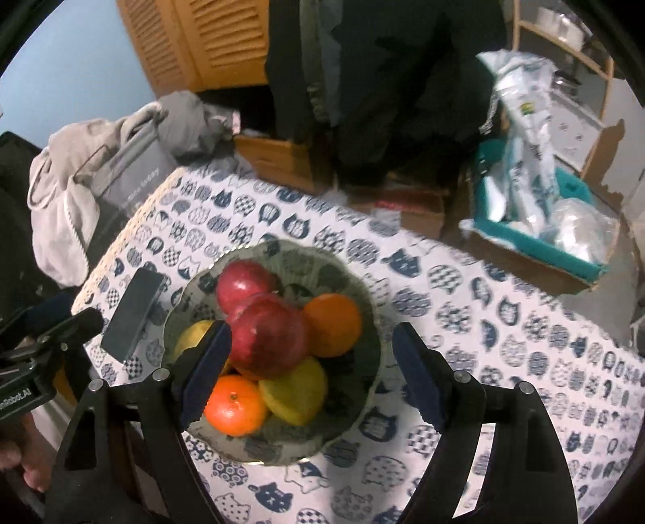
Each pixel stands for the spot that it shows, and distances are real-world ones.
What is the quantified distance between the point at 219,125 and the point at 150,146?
1.054 feet

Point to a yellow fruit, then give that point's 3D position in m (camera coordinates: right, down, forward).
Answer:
[294, 389], at (-0.014, 0.110, 0.192)

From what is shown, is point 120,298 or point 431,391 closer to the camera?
point 431,391

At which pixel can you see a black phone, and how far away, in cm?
(131, 319), 30.1 cm

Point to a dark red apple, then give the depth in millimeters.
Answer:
(268, 341), 166 millimeters

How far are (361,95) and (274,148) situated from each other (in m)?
0.460

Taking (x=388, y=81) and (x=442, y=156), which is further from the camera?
(x=442, y=156)

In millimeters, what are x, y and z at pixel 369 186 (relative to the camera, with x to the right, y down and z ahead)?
(174, -223, 714)

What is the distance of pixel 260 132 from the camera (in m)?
0.806

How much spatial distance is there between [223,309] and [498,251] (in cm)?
44.4

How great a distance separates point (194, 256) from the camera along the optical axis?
14.18 inches

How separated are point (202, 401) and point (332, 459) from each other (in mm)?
192

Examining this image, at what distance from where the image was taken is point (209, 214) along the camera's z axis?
15.45 inches

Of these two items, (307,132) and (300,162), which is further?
(300,162)

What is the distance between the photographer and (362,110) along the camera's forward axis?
1.226ft

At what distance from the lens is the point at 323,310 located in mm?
217

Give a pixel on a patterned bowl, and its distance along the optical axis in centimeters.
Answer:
(366,314), 23.3 centimeters

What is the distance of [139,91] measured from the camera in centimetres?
69.3

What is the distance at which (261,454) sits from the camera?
0.201 m

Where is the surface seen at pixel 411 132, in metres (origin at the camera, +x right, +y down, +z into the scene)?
(0.214, -0.275, 0.452)

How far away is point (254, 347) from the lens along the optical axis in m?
0.165
